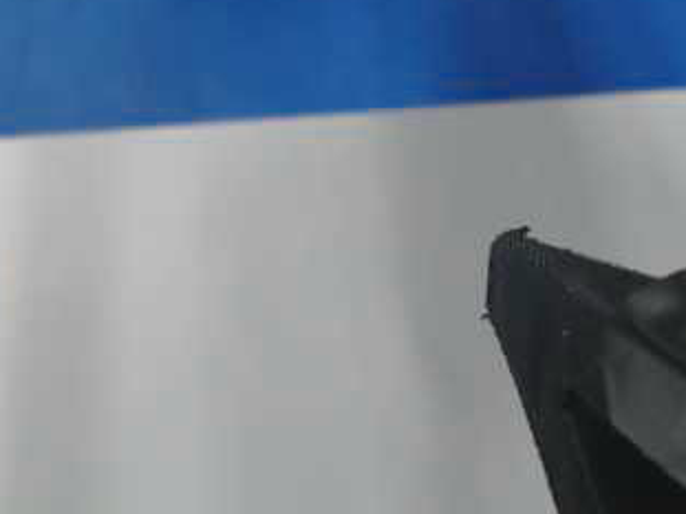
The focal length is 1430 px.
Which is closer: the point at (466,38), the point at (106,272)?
point at (106,272)
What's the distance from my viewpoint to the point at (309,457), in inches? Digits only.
16.5
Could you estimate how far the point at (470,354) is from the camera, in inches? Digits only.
17.6
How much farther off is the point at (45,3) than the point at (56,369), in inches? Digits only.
10.1
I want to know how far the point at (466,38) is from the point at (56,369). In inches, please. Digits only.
12.0
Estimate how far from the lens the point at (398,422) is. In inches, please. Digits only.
16.9
